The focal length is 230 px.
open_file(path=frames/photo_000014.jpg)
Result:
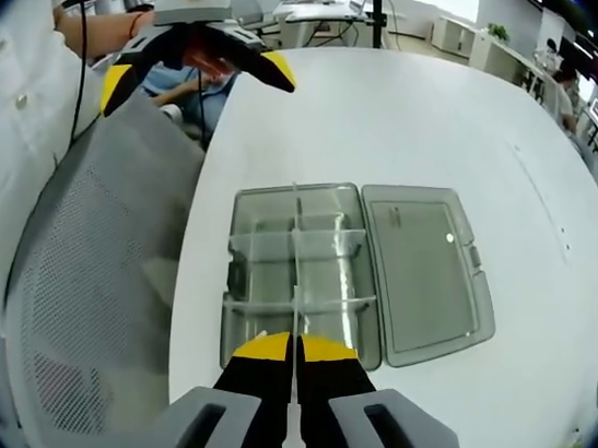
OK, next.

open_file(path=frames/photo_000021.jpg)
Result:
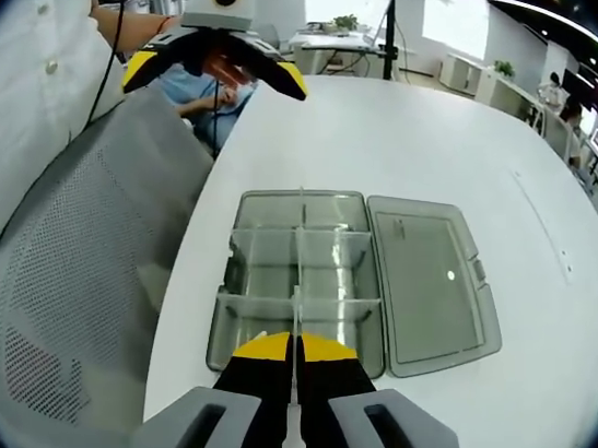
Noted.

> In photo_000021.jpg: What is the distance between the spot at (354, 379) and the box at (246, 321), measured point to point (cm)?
13.6
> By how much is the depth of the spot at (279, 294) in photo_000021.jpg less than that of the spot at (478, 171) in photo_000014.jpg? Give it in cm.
7.0
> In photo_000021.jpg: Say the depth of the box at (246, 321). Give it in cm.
18.2
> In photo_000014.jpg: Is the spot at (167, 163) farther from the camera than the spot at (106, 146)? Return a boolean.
True
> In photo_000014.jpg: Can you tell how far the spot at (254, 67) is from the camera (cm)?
17.2
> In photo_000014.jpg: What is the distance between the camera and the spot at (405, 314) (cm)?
16.2
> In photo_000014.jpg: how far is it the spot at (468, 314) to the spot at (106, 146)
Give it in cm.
41.6
